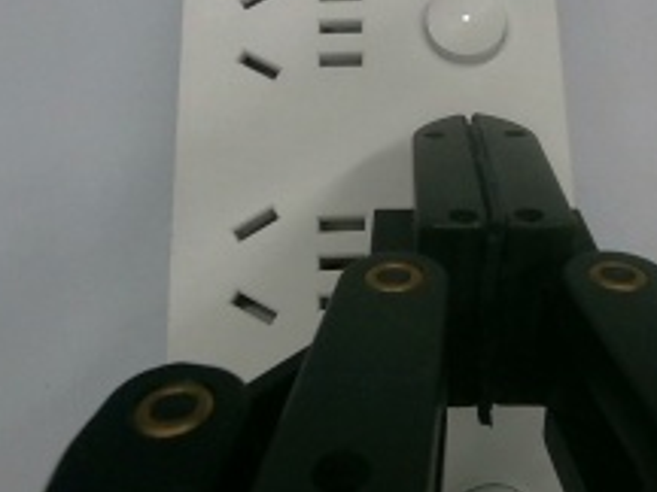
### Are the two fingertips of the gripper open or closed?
Closed, or very nearly so.

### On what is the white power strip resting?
The white power strip is on a plain, pale bluish-grey surface.

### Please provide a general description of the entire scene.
A dark robotic gripper with brass-coloured rings at its joints extends over a white power strip. The strip has several slotted outlets and a round white button, and it rests on a plain, pale bluish-grey surface.

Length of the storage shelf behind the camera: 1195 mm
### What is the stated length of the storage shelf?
1195 mm

### Given 5 centimeters, is the surface at (241, 262) nearer the camera than that? True or false?
False

### The round button at (466, 19) vs the surface at (615, 4): is the first one nearer the camera? True or false?
True

